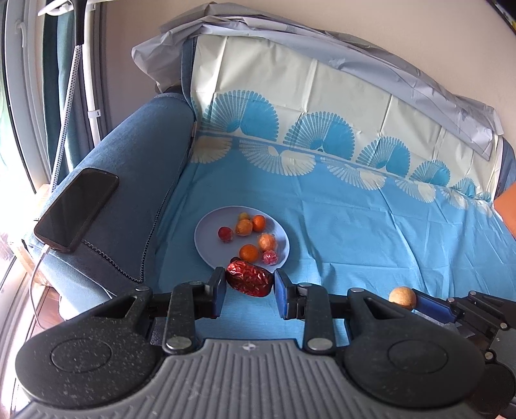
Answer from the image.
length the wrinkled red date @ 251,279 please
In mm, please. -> 29 mm.
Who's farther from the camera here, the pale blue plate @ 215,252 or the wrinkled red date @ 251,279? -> The pale blue plate.
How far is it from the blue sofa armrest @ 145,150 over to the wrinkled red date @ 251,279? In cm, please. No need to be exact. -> 43 cm.
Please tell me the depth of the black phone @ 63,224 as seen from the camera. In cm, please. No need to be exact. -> 25 cm.
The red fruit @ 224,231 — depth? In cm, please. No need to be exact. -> 48 cm.
